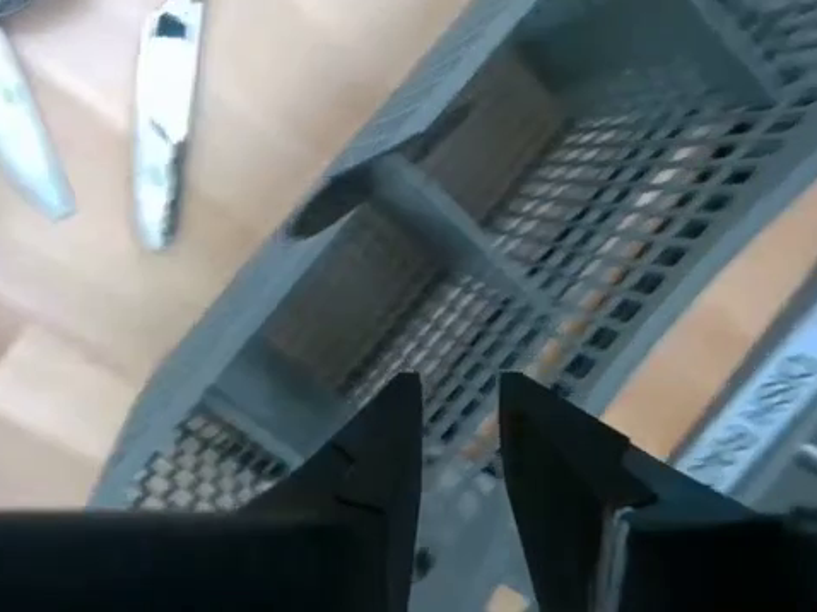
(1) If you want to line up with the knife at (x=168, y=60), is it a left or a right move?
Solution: Left
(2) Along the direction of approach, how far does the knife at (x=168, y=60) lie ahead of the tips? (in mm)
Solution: 172 mm
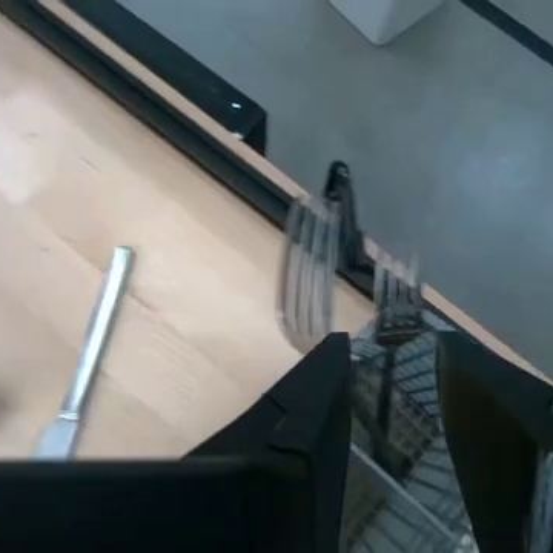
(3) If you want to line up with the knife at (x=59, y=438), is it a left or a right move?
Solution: Left
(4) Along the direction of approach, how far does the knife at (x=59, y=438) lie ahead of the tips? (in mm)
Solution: 152 mm
